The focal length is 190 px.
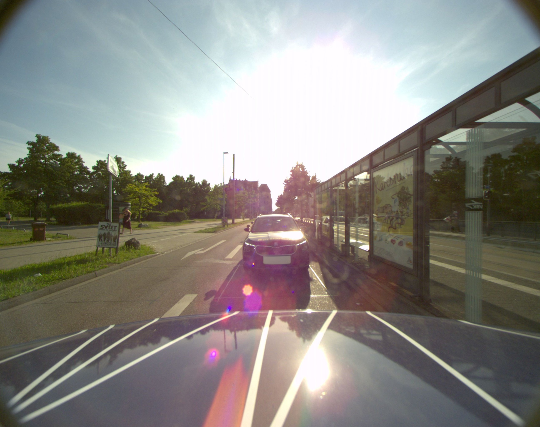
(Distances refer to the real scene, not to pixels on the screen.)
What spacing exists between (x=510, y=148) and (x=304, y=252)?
4018 millimetres

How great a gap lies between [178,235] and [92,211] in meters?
17.6

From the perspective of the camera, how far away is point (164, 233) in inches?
595

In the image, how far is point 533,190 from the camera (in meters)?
17.5

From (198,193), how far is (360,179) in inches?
2288

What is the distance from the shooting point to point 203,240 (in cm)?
1249

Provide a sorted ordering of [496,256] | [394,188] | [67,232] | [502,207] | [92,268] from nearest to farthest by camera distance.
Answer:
[394,188]
[92,268]
[496,256]
[67,232]
[502,207]

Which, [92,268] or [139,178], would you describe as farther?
[139,178]

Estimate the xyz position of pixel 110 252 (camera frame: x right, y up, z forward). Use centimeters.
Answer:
(-655, -150, 772)

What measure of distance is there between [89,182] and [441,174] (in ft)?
183

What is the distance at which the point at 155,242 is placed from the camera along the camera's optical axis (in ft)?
35.3

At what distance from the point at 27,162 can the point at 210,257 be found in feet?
138

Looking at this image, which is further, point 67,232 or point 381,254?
point 67,232

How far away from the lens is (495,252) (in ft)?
28.8

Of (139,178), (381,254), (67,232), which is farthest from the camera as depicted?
(139,178)

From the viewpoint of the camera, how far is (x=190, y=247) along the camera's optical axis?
9876 mm

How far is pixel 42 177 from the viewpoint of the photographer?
28613mm

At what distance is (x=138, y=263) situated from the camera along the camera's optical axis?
652 centimetres

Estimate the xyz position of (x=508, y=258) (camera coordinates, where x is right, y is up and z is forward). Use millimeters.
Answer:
(9280, -1688, 7417)

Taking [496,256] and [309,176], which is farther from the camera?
[309,176]

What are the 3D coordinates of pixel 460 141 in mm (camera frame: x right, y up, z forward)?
(2082, 809, 2081)

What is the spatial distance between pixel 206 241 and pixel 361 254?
31.4 ft

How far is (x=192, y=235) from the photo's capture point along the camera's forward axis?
14.7m
